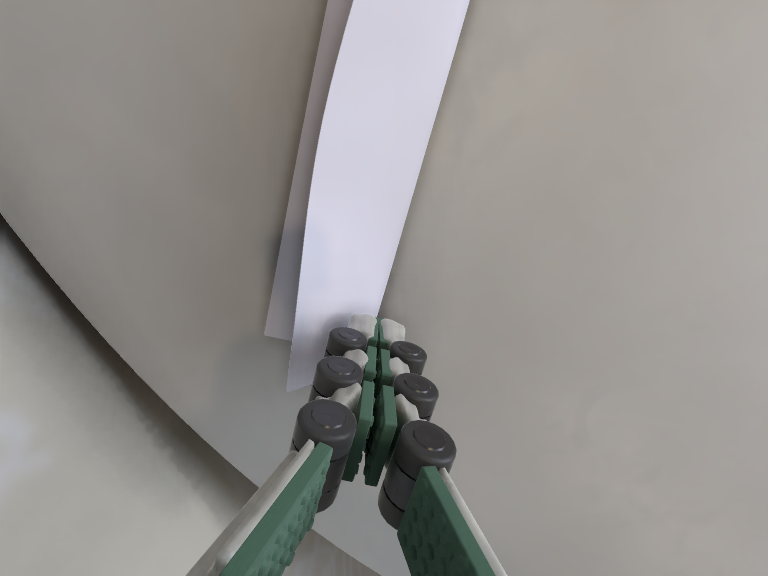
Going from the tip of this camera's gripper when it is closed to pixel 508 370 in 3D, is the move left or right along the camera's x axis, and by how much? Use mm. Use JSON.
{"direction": "right", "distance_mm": 77}

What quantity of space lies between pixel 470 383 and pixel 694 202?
14.6 cm

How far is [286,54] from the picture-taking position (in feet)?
0.502

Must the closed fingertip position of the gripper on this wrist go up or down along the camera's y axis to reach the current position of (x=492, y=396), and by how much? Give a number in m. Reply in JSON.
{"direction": "down", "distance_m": 0.035}

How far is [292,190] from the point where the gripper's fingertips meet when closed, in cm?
8.3

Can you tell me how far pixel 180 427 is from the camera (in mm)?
246

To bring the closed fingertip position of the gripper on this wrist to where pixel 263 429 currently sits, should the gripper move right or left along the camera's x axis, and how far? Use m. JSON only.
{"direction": "left", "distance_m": 0.068}

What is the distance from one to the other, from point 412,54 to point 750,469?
0.319 metres

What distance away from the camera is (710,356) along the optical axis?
0.200m

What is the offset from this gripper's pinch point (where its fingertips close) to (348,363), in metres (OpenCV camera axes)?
(-0.006, -0.004, -0.035)

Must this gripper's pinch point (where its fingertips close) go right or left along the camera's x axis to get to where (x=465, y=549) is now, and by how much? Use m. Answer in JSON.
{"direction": "right", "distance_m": 0.020}

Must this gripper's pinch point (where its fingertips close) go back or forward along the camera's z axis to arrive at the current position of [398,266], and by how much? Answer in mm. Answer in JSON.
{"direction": "forward", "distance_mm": 35}

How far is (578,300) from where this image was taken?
18.9 cm

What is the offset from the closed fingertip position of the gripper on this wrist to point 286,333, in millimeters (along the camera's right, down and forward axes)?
(-48, -4, 44)

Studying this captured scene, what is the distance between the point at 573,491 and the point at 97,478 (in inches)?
10.97

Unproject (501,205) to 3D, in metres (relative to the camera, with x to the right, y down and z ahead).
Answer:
(0.058, -0.041, 0.174)

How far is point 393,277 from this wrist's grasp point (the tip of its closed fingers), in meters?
0.051

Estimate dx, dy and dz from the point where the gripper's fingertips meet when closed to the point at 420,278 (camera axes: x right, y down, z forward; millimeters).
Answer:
(24, -34, 37)

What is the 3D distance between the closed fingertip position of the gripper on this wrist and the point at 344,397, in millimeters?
49

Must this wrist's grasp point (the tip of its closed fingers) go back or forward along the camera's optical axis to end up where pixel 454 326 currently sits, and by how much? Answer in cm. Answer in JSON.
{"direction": "forward", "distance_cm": 4.6}
